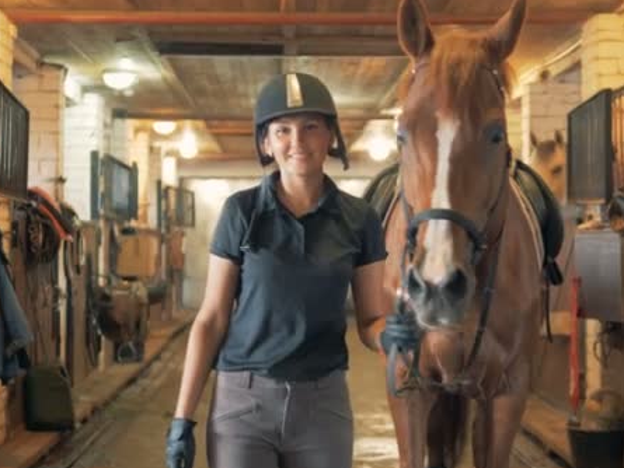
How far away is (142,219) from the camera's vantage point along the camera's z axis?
507 inches

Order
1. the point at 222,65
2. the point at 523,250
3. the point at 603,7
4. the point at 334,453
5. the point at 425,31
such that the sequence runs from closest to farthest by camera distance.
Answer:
the point at 334,453
the point at 425,31
the point at 523,250
the point at 603,7
the point at 222,65

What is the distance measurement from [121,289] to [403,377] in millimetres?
6355

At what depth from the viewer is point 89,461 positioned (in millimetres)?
5630

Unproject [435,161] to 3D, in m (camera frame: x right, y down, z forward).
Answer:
(0.33, -0.19, 2.39)

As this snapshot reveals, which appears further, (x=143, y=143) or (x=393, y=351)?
(x=143, y=143)

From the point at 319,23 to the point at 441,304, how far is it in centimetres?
413

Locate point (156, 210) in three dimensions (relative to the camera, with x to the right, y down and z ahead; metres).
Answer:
(-2.34, -0.35, 13.78)

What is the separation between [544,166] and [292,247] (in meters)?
5.80

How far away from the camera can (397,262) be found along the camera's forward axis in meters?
3.18

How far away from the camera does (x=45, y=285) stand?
657 centimetres

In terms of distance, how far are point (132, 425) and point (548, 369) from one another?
10.8ft

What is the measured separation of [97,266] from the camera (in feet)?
29.6

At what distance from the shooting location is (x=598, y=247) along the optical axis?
16.4 ft

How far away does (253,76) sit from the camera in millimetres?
8775

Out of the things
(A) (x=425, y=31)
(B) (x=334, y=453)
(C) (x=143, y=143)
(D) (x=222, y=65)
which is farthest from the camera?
(C) (x=143, y=143)

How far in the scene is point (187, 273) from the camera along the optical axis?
18934 mm

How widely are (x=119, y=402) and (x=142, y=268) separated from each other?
268cm

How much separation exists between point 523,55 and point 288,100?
601 centimetres

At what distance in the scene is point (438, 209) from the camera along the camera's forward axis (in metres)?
2.32

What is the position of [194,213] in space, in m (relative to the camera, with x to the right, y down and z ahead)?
(-2.36, -0.41, 18.27)

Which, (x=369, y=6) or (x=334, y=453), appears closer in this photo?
(x=334, y=453)

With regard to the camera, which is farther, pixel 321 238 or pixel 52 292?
pixel 52 292
